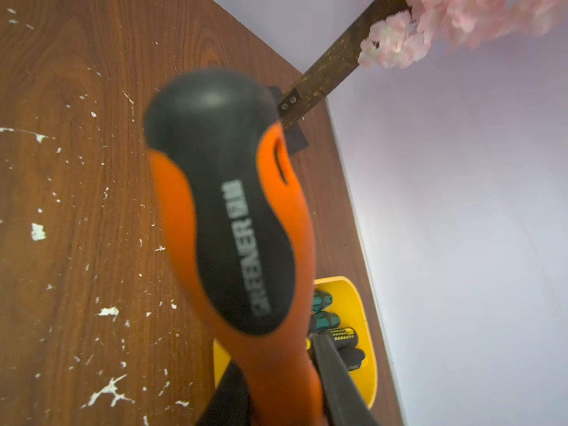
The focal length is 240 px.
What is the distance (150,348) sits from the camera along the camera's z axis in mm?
228

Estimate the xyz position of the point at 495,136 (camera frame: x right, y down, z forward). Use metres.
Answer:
(0.405, -0.137, 0.473)

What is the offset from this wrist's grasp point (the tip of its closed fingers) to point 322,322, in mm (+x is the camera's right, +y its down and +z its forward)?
(57, 104, 271)

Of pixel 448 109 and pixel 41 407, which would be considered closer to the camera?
pixel 41 407

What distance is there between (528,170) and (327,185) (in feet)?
1.199

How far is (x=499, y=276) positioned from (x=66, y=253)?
0.638 m

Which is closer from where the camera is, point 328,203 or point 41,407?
point 41,407

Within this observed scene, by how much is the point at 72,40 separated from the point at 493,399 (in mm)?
813

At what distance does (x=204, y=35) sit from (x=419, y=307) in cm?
68.9

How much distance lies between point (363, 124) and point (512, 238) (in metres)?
0.403

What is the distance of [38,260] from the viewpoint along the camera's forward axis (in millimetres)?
193

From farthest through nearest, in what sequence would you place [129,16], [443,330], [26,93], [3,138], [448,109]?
[448,109]
[443,330]
[129,16]
[26,93]
[3,138]

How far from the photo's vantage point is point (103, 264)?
22.5 cm

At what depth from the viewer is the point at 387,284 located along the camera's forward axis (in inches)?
22.64

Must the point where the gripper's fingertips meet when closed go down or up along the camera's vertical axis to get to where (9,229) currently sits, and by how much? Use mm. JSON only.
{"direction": "up", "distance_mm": 39}

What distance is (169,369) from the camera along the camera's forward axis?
0.234 m

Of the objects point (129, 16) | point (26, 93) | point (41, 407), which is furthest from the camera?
point (129, 16)

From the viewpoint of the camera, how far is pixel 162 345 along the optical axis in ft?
0.774

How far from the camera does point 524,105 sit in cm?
45.2

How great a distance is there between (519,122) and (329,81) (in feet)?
1.202

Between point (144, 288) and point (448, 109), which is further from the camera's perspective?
point (448, 109)

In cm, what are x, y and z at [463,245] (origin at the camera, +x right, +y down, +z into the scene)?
(35.5, 6.0, 48.8)

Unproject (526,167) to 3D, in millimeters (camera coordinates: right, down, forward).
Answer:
(431, -77, 441)

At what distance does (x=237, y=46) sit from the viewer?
0.548 metres

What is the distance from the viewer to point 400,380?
52.9 centimetres

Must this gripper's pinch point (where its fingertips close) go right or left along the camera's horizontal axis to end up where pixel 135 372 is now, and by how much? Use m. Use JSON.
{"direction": "left", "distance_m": 0.139}

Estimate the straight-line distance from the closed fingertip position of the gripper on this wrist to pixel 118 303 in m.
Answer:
0.208
